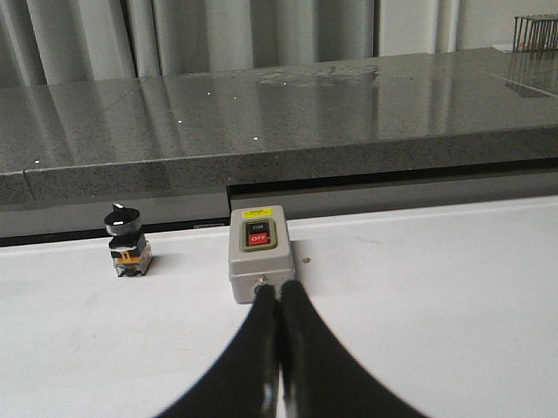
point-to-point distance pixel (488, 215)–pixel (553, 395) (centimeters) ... 26
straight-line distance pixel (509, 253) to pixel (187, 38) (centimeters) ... 90
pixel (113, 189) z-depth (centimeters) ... 50
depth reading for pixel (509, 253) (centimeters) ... 45
